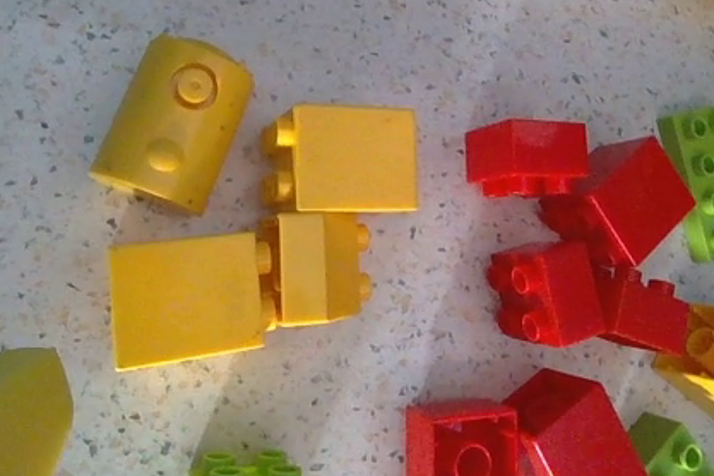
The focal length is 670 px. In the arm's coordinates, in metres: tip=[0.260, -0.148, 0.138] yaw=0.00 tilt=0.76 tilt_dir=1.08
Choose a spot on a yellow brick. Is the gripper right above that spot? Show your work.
Yellow brick: at (345, 158)
Going straight down, the gripper lands at: (249, 327)
Gap right in the picture ≈ 0.026 m
Gap up in the picture ≈ 0.048 m
Picture right, in the arm's axes = (cos(yaw), sin(yaw)) = (cos(0.00), sin(0.00)) = (1.000, 0.000)
Picture up, in the arm's axes = (-sin(yaw), cos(yaw)) = (0.000, 1.000)
Move = gap right × picture right + gap up × picture up = 0.026 × (1.000, 0.000) + 0.048 × (0.000, 1.000) = (0.026, 0.048) m
Target = tip + move = (0.260, -0.148) + (0.026, 0.048) = (0.286, -0.100) m
Distance to move = √(0.026² + 0.048²) = 0.055 m
Lined up (within 0.02 m)? 0.055 ≥ 0.02, so no
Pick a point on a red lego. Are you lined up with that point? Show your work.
Red lego: at (463, 442)
Going straight down, the gripper lands at: (249, 327)
Gap right in the picture ≈ 0.071 m
Gap up in the picture ≈ -0.038 m
Picture right, in the arm's axes = (cos(yaw), sin(yaw)) = (cos(0.00), sin(0.00)) = (1.000, 0.000)
Picture up, in the arm's axes = (-sin(yaw), cos(yaw)) = (0.000, 1.000)
Move = gap right × picture right + gap up × picture up = 0.071 × (1.000, 0.000) + (-0.038) × (0.000, 1.000) = (0.071, -0.038) m
Target = tip + move = (0.260, -0.148) + (0.071, -0.038) = (0.331, -0.186) m
Distance to move = √(0.071² + (-0.038)²) = 0.081 m
Lined up (within 0.02 m)? 0.081 ≥ 0.02, so no
